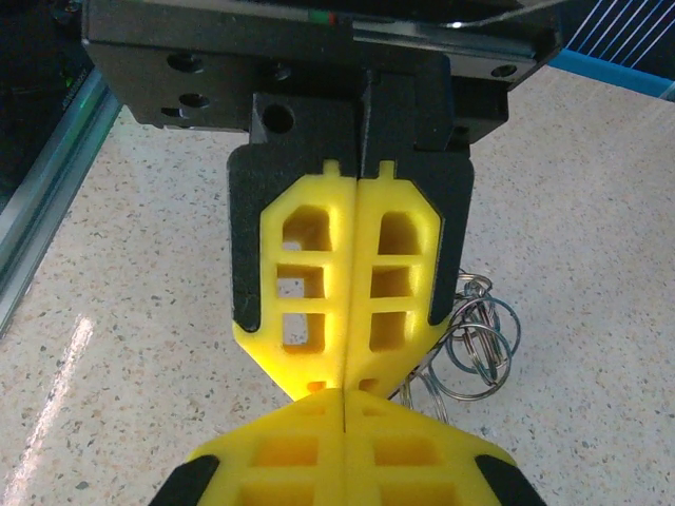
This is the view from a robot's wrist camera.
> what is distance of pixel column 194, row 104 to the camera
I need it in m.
0.092 metres
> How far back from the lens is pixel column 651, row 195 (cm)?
43.6 centimetres
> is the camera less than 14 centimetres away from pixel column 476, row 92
yes
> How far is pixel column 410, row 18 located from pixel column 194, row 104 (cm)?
5.0 centimetres
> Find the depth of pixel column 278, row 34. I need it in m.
0.076 metres
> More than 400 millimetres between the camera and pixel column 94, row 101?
no
